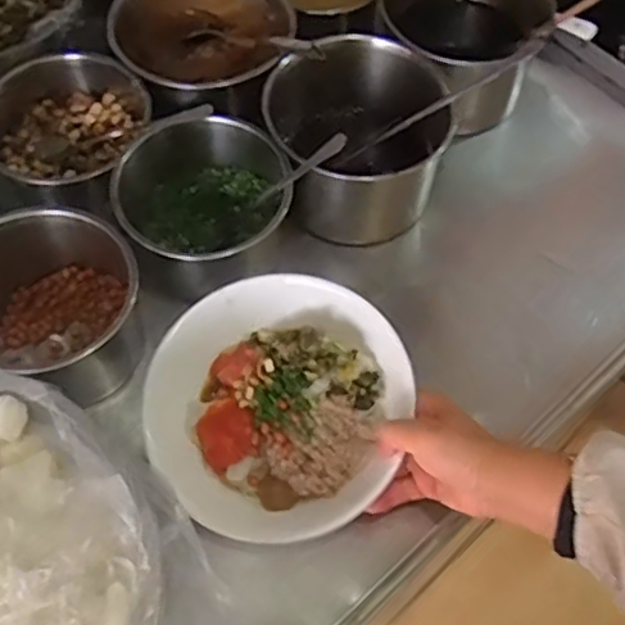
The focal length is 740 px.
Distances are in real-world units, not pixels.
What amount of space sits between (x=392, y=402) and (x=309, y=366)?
0.066 metres

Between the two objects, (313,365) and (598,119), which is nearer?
(313,365)

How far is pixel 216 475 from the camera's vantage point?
0.538 m

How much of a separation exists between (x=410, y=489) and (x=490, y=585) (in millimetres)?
753

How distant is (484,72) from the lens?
25.60 inches

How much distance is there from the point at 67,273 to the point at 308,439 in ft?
0.843

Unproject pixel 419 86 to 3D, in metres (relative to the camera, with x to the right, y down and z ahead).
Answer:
(0.094, -0.197, 0.659)

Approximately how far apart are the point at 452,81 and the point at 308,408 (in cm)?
32.4

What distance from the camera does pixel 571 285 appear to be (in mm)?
658

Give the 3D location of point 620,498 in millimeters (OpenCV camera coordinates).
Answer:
(168, 102, 390)

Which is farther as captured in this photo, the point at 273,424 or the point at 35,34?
the point at 35,34

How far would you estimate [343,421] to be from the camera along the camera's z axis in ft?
1.739

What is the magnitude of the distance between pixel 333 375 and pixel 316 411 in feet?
0.096

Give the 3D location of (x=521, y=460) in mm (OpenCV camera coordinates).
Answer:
(130, 92, 448)

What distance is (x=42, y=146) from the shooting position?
0.661 metres

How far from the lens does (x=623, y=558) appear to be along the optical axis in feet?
1.266

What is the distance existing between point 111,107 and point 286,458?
365 millimetres

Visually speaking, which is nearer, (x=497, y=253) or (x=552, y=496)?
(x=552, y=496)

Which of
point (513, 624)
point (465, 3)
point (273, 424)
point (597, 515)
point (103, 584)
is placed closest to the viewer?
point (597, 515)

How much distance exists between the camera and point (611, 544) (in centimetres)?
39.2

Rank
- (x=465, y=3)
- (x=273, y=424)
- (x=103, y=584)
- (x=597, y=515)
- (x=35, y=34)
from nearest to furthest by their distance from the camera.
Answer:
(x=597, y=515)
(x=103, y=584)
(x=273, y=424)
(x=35, y=34)
(x=465, y=3)

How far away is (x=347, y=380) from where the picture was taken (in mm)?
540

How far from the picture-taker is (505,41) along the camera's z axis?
0.779 meters
